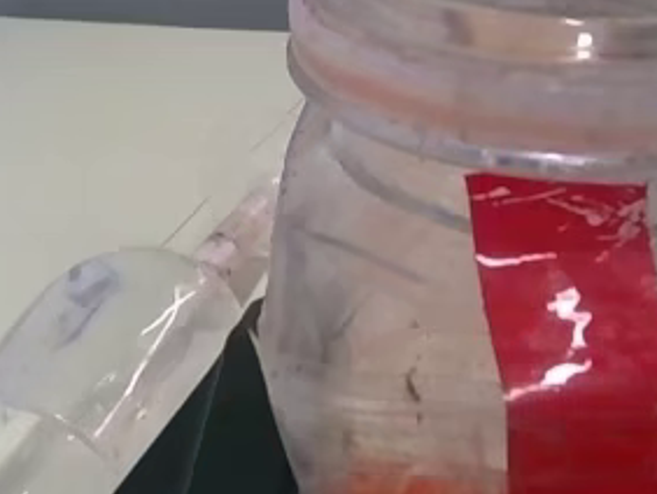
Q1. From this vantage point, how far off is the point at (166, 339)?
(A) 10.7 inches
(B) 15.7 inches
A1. A

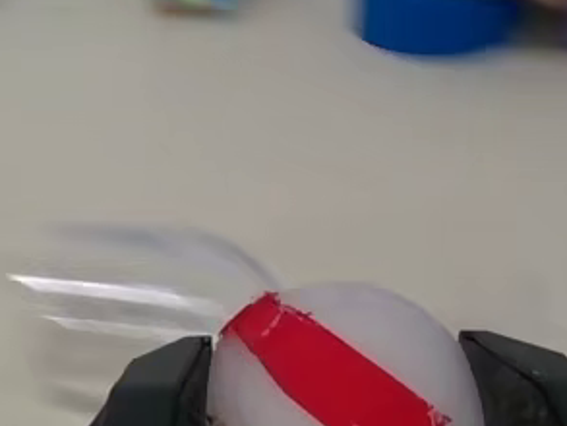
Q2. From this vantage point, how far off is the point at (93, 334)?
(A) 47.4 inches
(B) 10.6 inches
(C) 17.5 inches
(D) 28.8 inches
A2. B

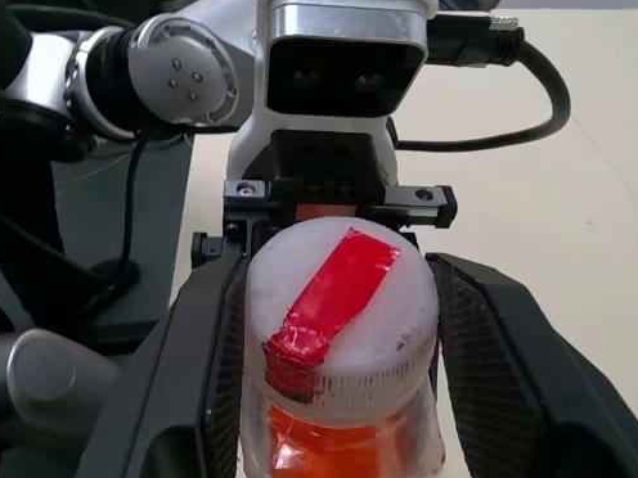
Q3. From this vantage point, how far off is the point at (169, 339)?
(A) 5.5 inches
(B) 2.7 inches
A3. B

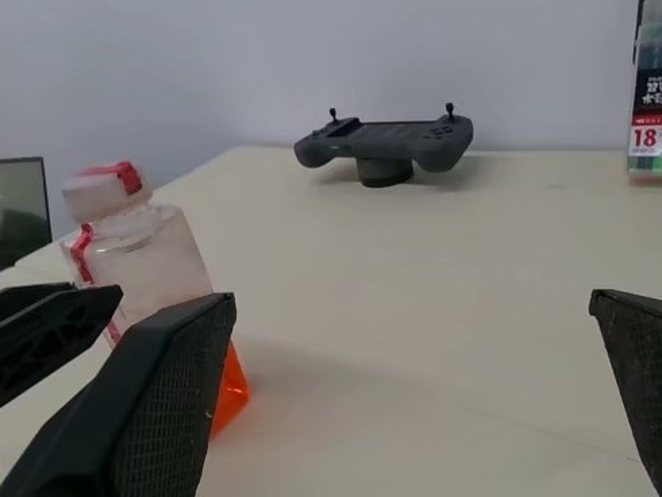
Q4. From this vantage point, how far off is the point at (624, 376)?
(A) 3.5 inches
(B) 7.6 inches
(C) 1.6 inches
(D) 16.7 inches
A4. A

